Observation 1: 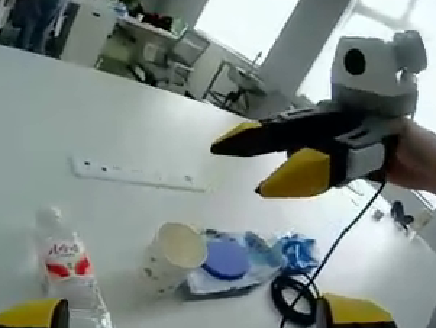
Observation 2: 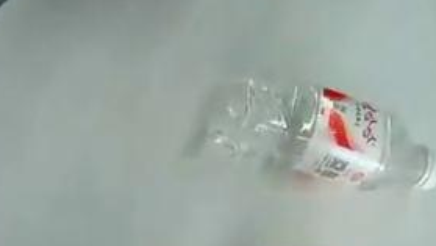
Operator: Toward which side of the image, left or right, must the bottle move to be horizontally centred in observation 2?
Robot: Left.
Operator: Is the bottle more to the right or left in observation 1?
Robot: Left.
